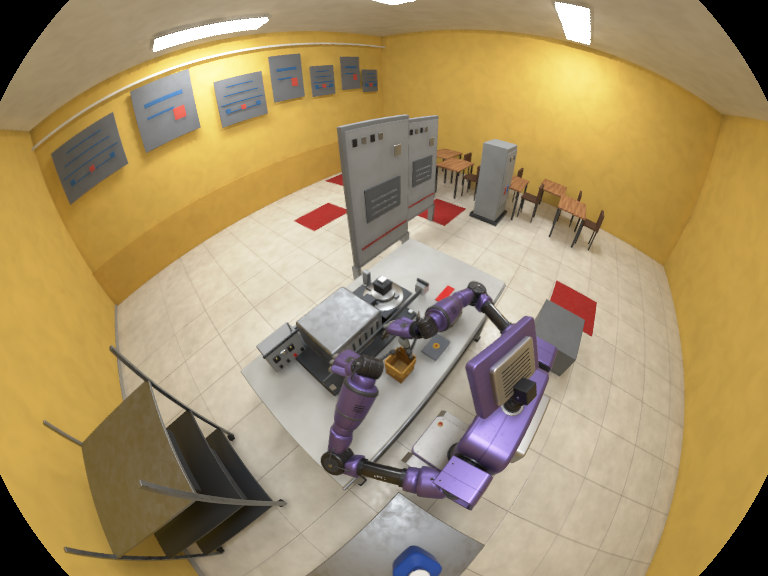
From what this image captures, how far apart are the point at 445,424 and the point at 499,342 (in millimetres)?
1362

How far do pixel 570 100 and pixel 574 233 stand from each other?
9.504 ft

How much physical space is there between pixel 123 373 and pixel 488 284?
4.83 metres

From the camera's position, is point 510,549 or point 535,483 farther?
point 535,483

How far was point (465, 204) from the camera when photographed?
4904 mm

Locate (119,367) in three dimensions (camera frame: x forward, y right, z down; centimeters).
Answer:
(221.2, -389.7, 117.1)

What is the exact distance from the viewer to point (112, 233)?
271.1 centimetres

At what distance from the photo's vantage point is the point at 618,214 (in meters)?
3.90

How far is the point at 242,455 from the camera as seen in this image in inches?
69.82

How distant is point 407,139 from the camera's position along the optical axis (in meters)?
2.59

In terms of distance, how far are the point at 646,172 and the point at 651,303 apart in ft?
9.05

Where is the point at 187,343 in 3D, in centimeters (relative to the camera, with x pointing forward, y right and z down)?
(265.5, -259.5, 73.3)

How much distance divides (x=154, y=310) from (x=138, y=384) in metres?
1.42

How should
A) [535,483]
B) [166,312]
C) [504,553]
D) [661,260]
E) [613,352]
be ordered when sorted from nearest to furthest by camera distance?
[504,553]
[535,483]
[613,352]
[166,312]
[661,260]

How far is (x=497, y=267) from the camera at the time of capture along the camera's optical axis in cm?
348.5

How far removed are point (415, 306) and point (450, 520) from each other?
1.80 m

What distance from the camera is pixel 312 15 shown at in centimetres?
257.4

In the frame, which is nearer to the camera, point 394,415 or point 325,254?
point 394,415

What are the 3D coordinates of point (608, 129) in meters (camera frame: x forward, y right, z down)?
(3.082, 4.574, -3.229)

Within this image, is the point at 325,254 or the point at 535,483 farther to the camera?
the point at 325,254

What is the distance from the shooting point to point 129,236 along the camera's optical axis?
3.04m

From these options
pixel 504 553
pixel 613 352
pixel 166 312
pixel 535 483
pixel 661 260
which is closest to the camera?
pixel 504 553

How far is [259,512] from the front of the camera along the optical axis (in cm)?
124.5
